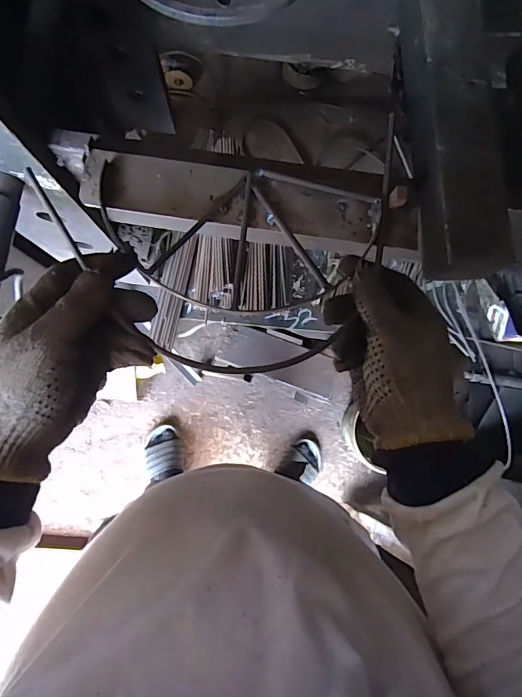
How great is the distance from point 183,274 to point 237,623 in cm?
73.9

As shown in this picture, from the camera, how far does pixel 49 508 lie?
121.1 cm

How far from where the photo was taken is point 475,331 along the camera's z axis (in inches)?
36.56

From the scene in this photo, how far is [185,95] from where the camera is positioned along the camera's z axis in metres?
1.395

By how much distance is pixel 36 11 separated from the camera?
407 mm

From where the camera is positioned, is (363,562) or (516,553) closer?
(516,553)

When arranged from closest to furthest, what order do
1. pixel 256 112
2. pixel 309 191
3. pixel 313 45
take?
pixel 309 191, pixel 313 45, pixel 256 112

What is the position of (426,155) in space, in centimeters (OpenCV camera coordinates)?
(13.3, -15.5, 33.8)

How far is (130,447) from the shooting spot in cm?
127.9

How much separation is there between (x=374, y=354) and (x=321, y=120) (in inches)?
52.91

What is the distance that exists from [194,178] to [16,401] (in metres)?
0.214

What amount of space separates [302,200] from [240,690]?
1.038ft

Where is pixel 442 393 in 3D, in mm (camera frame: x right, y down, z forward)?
(126, 30, 307)

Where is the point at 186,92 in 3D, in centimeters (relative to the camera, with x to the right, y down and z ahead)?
(-24.8, -86.1, 139.9)

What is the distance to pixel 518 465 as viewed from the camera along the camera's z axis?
3.750ft

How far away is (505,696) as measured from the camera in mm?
283

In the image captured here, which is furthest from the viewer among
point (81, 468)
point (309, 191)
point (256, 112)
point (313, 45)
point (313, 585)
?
point (256, 112)

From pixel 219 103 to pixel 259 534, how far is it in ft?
4.767

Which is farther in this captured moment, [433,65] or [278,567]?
[433,65]

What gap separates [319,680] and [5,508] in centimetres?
21.9

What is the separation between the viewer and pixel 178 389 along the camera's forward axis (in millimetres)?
1301

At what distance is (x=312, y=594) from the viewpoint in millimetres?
269

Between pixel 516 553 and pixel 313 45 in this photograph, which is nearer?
pixel 516 553
